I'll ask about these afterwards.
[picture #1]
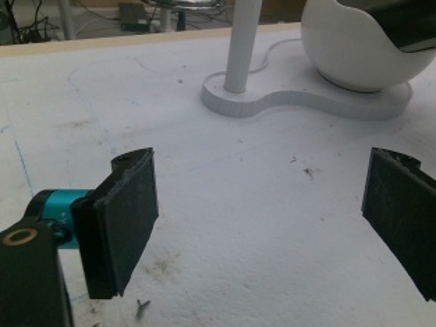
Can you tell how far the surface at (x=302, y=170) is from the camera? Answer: 8.9 in
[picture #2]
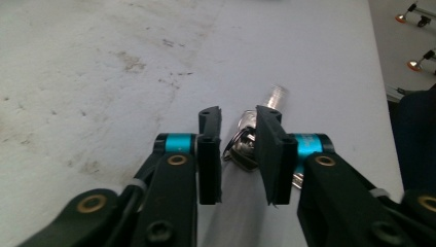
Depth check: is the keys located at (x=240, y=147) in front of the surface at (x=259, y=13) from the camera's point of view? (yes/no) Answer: yes
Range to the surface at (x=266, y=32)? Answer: 7.3 in
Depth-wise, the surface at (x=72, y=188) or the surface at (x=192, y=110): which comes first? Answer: the surface at (x=72, y=188)
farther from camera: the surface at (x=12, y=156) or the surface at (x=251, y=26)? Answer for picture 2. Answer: the surface at (x=251, y=26)
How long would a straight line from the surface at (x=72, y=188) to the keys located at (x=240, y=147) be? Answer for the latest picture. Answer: 3.1 in
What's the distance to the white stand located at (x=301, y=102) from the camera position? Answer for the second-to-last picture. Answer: 11.7 in
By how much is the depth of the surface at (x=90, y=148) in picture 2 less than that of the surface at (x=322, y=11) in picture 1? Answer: 6.3 in
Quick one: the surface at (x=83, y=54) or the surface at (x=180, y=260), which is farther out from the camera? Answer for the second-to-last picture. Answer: the surface at (x=83, y=54)
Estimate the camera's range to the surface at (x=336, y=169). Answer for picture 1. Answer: 9.2 in
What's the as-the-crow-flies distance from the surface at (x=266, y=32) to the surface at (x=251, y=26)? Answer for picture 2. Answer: 0.5 in
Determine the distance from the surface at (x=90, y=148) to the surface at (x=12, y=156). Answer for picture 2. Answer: 1.3 in
